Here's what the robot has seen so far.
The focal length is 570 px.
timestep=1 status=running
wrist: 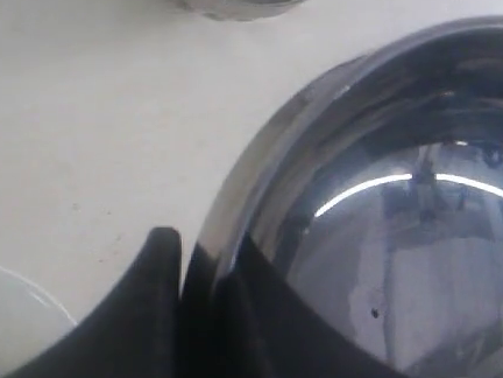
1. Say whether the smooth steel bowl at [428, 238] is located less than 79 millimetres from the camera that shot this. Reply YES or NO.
NO
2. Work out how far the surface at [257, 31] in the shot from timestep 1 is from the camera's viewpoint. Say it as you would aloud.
three hundred sixty millimetres
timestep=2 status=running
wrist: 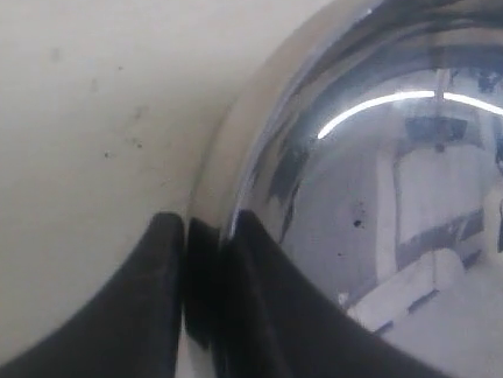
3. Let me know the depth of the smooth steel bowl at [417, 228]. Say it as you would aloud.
one hundred sixty-four millimetres
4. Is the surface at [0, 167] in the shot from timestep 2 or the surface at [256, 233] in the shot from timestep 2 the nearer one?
the surface at [256, 233] in the shot from timestep 2
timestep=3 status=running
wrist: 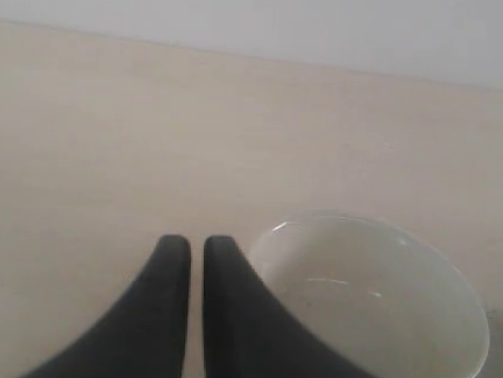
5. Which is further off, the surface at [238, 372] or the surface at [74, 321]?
the surface at [74, 321]
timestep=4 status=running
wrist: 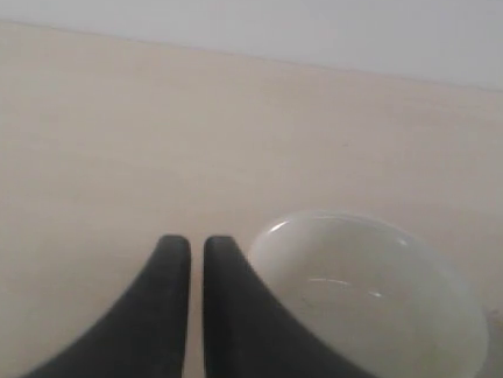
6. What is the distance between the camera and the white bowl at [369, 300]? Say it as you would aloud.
three hundred eighty millimetres
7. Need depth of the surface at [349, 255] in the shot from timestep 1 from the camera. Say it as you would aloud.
one hundred fifty-six millimetres
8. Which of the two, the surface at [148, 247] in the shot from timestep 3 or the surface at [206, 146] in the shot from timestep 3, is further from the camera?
the surface at [206, 146] in the shot from timestep 3
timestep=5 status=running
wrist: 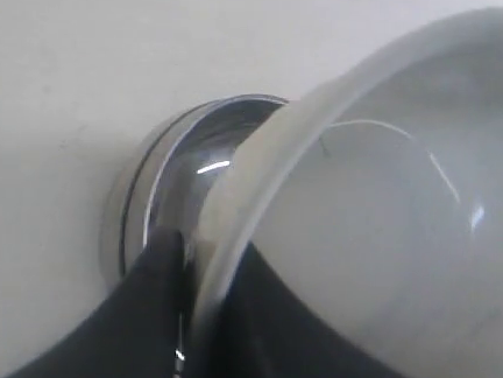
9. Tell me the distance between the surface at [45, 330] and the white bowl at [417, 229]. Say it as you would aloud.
one hundred ninety-three millimetres
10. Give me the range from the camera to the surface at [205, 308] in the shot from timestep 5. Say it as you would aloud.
ninety-seven millimetres
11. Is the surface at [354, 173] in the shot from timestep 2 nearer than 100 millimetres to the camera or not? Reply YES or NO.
NO
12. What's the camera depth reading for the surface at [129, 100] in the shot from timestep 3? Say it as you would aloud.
five hundred fifty-five millimetres
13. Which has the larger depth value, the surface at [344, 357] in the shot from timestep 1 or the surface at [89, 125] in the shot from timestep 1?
the surface at [89, 125] in the shot from timestep 1
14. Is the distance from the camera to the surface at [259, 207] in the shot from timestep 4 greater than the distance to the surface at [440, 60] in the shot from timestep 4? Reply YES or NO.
NO
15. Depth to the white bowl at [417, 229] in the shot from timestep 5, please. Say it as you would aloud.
one hundred eighty-two millimetres
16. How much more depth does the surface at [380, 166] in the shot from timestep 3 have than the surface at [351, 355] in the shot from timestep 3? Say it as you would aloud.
one hundred eighty-two millimetres
